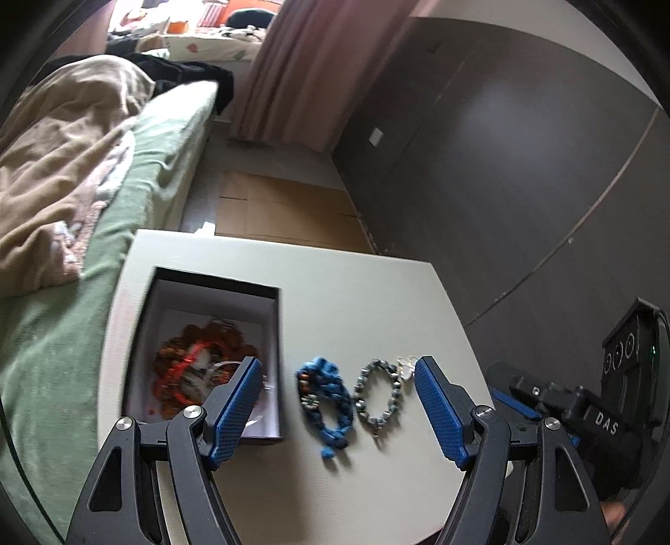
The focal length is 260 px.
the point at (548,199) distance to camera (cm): 47.0
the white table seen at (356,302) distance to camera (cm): 30.4
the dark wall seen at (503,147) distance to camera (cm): 57.1
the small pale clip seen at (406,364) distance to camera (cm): 28.0
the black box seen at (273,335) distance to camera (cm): 18.3
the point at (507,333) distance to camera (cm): 58.4
